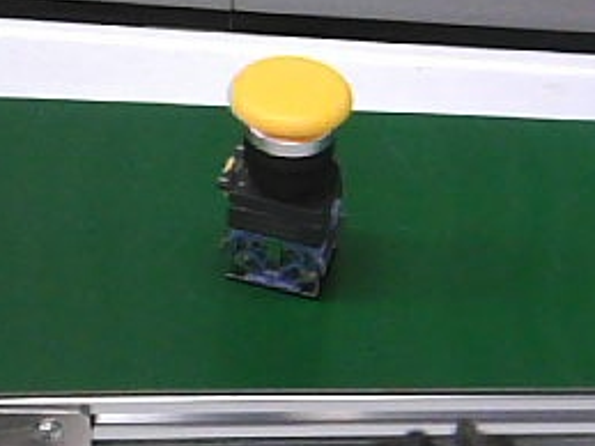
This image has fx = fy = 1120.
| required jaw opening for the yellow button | 3.6 centimetres |
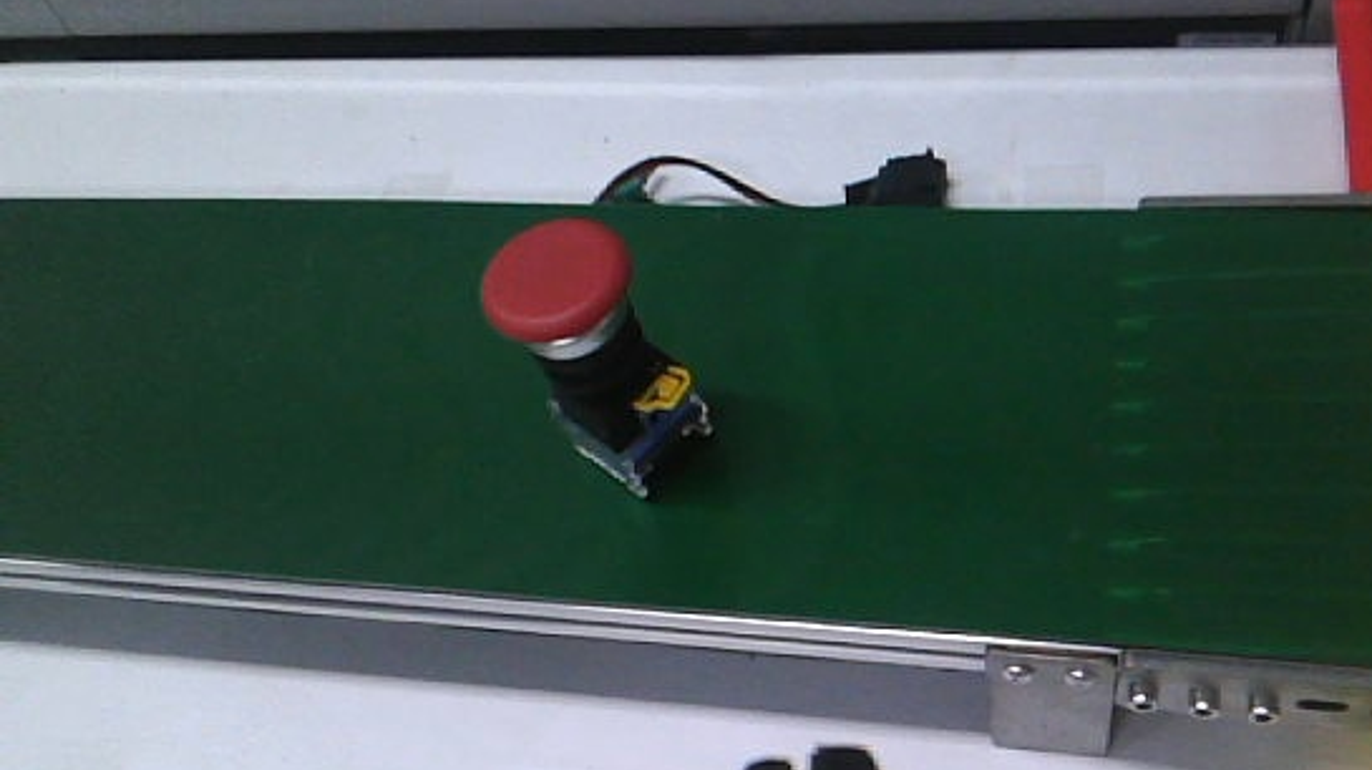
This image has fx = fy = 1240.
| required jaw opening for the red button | 3.7 centimetres |
